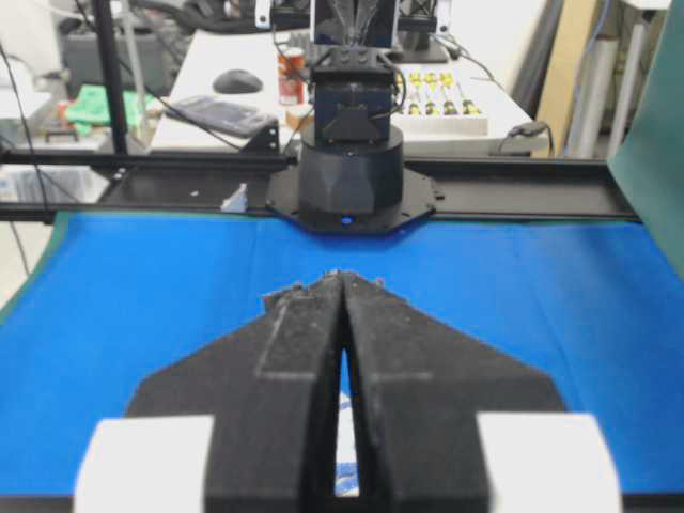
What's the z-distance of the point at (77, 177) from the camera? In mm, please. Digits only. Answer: 973
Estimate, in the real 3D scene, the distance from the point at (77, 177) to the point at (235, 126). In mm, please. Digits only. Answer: 279
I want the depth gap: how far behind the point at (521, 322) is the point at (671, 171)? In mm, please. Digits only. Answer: 137
